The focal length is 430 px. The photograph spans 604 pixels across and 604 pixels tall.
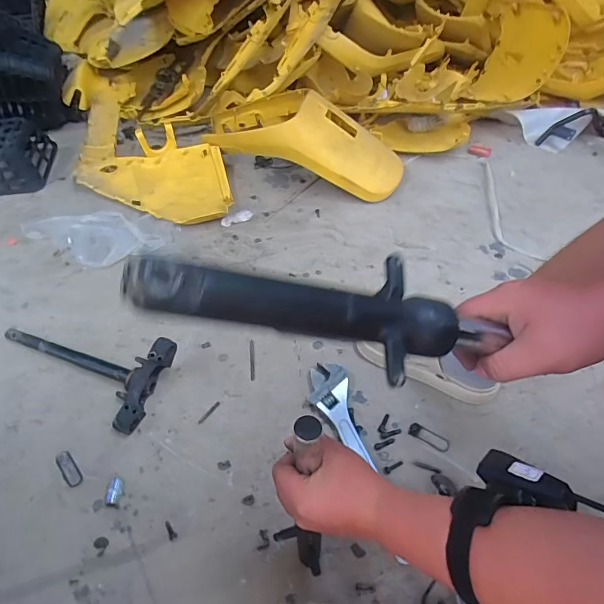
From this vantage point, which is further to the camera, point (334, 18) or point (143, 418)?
point (334, 18)

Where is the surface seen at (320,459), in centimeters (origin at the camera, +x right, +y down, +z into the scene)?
(1.8, 15.3, 41.5)

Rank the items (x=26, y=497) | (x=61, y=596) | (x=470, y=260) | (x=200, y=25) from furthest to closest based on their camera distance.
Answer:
(x=200, y=25), (x=470, y=260), (x=26, y=497), (x=61, y=596)

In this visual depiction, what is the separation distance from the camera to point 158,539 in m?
0.644

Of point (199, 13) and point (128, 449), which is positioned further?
point (199, 13)

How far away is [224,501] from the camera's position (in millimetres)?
685

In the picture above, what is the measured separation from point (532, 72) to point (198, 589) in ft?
5.743

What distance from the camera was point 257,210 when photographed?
115.6 cm

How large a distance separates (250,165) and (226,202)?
0.845 ft

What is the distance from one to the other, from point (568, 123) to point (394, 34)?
26.35 inches

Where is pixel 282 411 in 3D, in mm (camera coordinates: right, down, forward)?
(-35, 199, 776)

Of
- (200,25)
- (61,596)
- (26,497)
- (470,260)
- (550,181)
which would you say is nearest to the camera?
(61,596)

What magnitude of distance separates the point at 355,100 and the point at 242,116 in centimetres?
44.6

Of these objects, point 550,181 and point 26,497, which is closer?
point 26,497

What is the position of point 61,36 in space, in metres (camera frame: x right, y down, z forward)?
(-0.937, -1.037, 1.666)

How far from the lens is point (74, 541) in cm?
64.1

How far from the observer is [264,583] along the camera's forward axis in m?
0.604

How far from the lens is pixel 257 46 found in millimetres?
1412

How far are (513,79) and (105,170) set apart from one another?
4.565ft

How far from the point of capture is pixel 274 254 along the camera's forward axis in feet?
3.442

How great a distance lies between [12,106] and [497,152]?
4.945ft

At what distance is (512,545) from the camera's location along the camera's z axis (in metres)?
0.284

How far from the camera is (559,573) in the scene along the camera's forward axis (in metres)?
0.254
